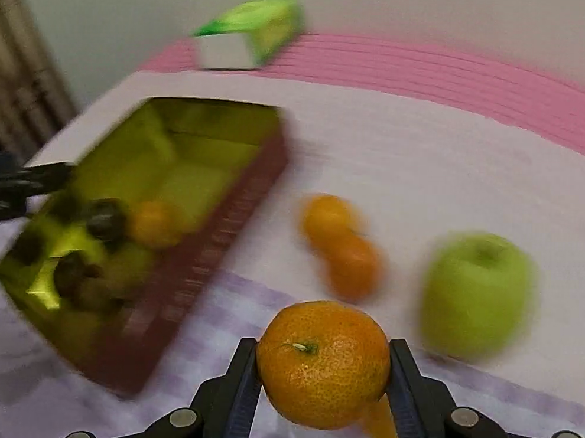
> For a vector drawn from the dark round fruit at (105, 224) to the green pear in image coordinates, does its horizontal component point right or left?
right
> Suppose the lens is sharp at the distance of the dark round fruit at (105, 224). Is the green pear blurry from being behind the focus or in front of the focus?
in front of the focus
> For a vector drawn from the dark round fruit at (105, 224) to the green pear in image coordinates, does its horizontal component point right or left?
right
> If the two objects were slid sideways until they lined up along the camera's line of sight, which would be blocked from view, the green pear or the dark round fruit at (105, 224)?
the dark round fruit
